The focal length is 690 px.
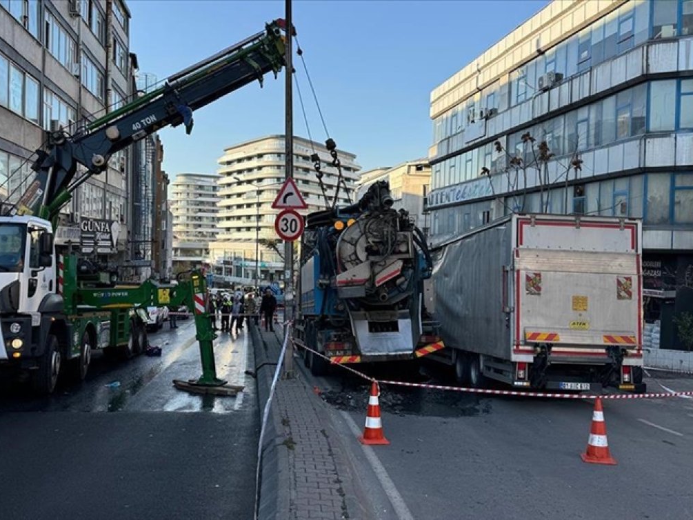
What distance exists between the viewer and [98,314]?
47.9ft

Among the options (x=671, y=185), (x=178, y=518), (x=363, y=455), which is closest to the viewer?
(x=178, y=518)

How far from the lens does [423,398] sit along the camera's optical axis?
12.0 meters

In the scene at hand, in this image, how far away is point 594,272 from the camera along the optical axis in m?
11.5

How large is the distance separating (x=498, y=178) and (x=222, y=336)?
17.3 m

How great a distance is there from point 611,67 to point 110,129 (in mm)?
20388

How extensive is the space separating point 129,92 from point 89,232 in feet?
93.1

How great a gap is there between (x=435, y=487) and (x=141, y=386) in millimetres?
7727

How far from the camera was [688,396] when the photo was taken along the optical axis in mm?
10285

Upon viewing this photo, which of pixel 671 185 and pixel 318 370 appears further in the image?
pixel 671 185

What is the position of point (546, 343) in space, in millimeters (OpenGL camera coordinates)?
(3244, -1361, -11243)

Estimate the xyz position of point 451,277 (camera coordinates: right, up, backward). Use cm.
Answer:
(226, -38, -1491)

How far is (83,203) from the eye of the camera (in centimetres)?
3374

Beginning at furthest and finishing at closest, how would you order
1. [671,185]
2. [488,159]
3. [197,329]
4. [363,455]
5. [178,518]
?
1. [488,159]
2. [671,185]
3. [197,329]
4. [363,455]
5. [178,518]

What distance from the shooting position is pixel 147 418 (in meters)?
9.73

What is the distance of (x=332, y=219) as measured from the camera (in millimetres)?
14208

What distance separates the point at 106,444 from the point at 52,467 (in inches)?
43.3

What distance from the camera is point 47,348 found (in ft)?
37.0

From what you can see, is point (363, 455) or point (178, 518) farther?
point (363, 455)

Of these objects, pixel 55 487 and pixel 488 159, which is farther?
pixel 488 159

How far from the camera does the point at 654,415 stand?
36.6 feet

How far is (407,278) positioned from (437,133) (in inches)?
1363

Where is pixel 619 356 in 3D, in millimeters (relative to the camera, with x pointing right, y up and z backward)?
(4455, -1582, -11339)
